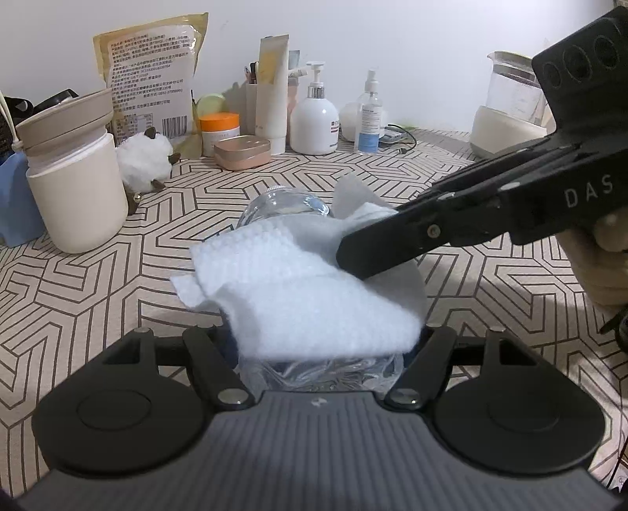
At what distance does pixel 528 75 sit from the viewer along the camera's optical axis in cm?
36.2

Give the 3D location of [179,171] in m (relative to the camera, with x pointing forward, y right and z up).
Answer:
(0.367, -0.190, 0.101)

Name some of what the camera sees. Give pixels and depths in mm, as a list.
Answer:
- patterned tabletop [98,283]: 182 mm
- white pump bottle [316,122]: 403 mm
- cream jar [74,189]: 173 mm
- white cloth [306,291]: 104 mm
- pink case [243,151]: 356 mm
- small spray bottle [368,116]: 411 mm

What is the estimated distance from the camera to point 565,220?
2.58 inches

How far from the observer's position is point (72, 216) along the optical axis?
0.595 ft

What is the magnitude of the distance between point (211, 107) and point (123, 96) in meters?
0.15

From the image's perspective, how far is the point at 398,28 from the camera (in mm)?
505

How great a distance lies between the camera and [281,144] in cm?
42.2

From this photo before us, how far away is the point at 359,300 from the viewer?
0.11 metres

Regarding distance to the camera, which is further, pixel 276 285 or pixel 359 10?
pixel 359 10

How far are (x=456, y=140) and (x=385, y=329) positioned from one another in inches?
25.98

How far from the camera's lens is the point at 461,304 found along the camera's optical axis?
189 millimetres

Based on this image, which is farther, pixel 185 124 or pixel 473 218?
pixel 185 124

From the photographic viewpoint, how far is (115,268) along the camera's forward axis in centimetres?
19.8

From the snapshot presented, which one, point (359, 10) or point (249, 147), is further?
point (359, 10)

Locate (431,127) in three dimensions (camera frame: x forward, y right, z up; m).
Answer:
(0.675, 0.294, 0.304)

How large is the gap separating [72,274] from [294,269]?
21.3 cm

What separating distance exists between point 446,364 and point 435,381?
0.01m
